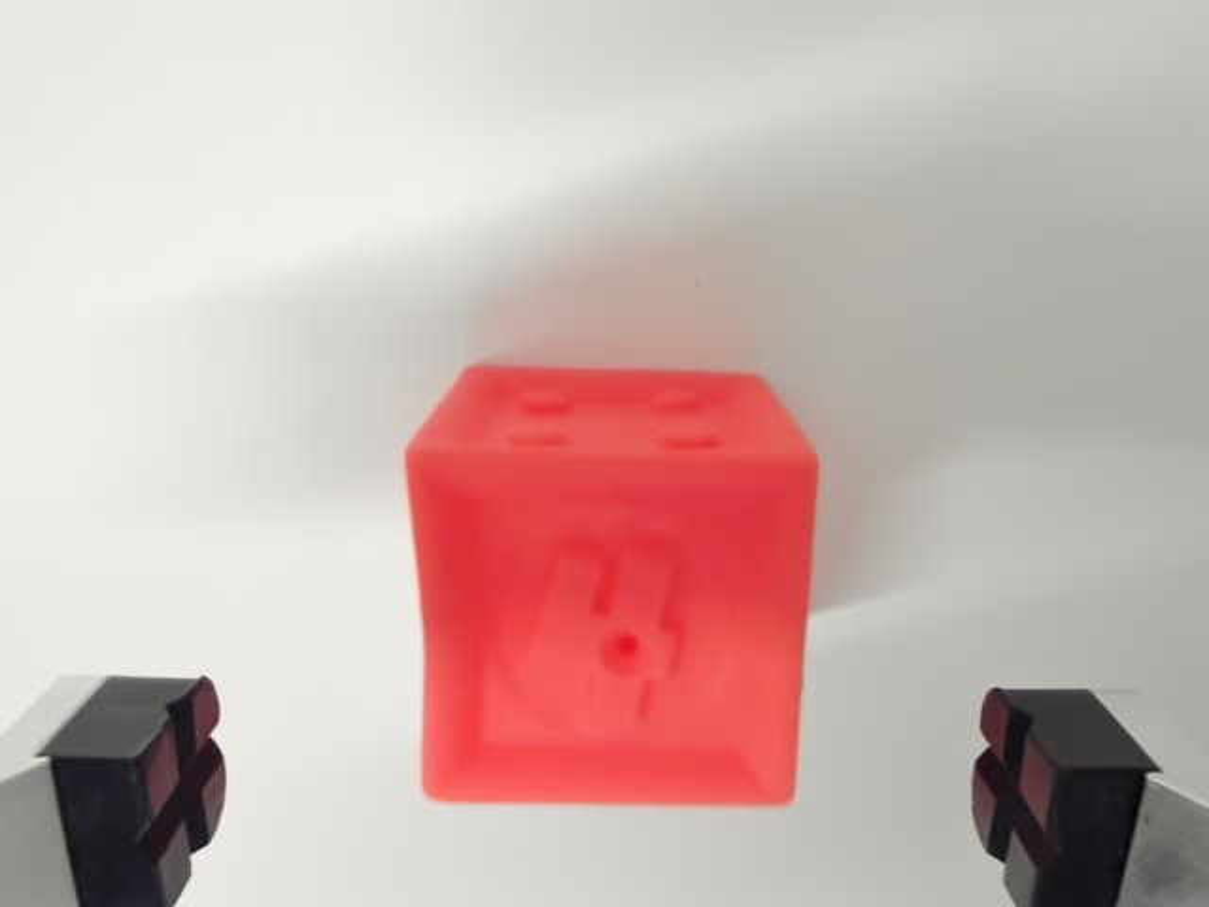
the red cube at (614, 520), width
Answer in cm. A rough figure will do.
5 cm

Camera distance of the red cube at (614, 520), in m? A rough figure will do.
0.13 m

